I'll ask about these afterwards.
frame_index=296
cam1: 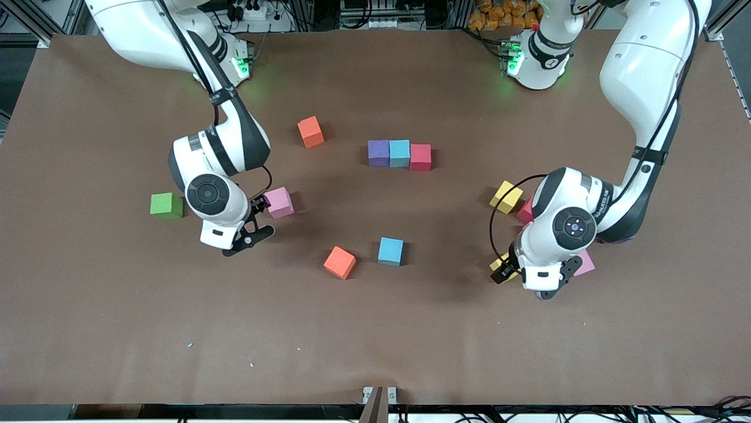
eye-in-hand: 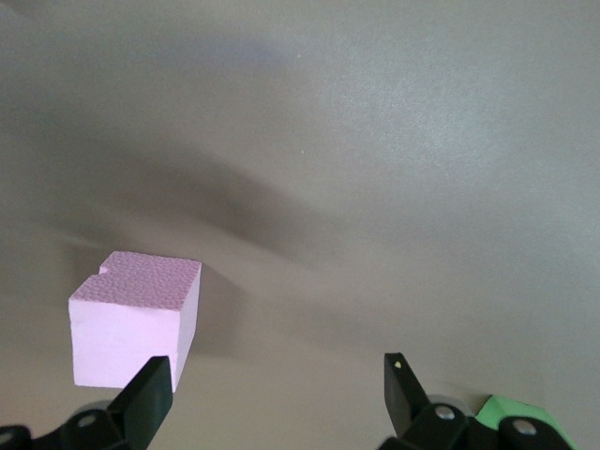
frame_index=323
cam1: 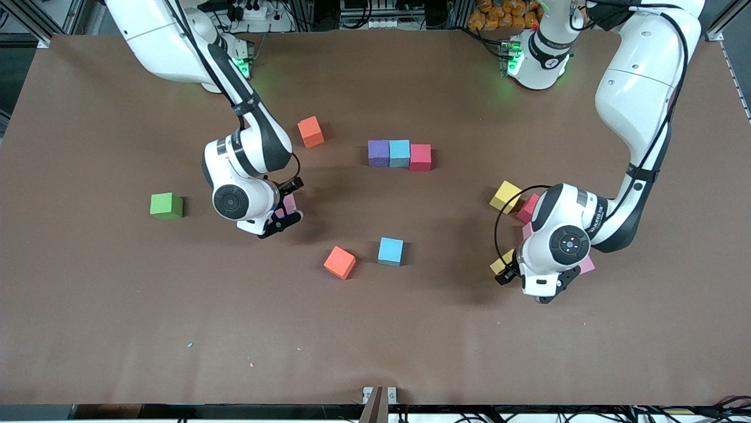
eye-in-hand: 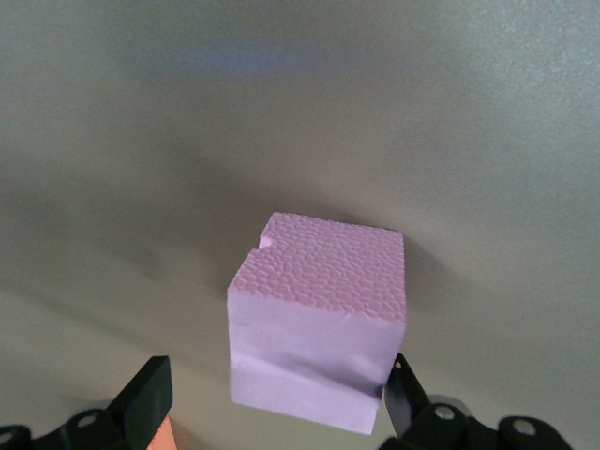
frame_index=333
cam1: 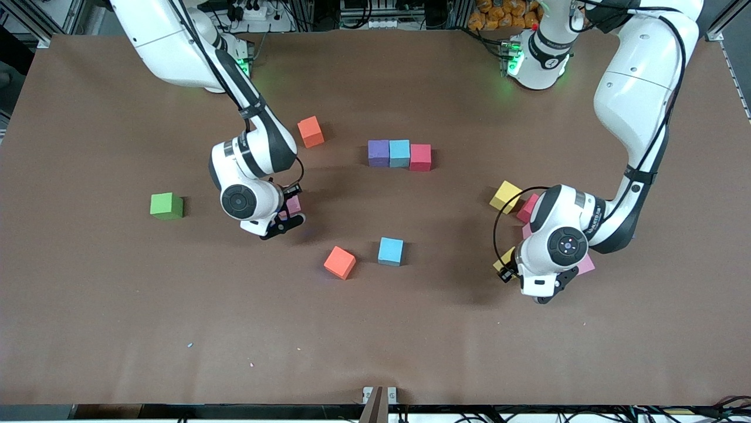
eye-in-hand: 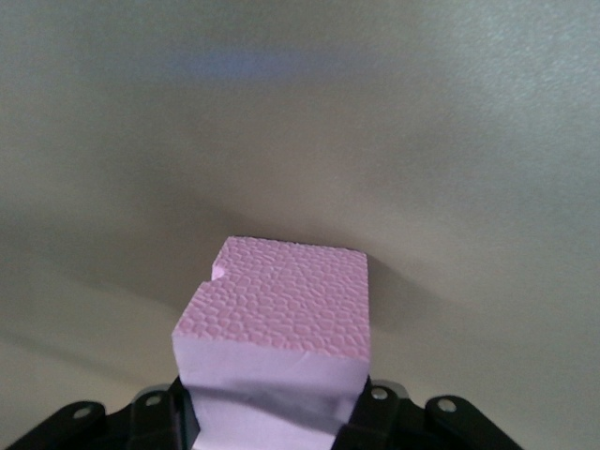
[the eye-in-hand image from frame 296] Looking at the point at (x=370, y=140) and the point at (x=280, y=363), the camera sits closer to the point at (x=370, y=140).
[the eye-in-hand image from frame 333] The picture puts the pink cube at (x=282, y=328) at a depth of 0.11 m.
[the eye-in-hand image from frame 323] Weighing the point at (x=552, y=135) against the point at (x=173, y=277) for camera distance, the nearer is the point at (x=552, y=135).
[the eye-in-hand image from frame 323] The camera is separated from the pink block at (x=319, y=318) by 0.11 m.
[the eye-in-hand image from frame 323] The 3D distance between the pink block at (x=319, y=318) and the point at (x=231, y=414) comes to 0.19 m.
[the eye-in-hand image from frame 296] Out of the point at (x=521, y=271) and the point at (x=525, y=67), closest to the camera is the point at (x=525, y=67).
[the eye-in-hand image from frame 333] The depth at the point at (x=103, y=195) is 0.16 m.
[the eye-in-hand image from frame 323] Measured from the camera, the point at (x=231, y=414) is 0.26 m away.
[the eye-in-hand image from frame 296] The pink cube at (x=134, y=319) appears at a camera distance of 0.20 m.
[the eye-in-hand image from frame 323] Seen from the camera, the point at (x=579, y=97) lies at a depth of 0.12 m.
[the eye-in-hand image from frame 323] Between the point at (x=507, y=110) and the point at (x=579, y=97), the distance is 0.02 m.
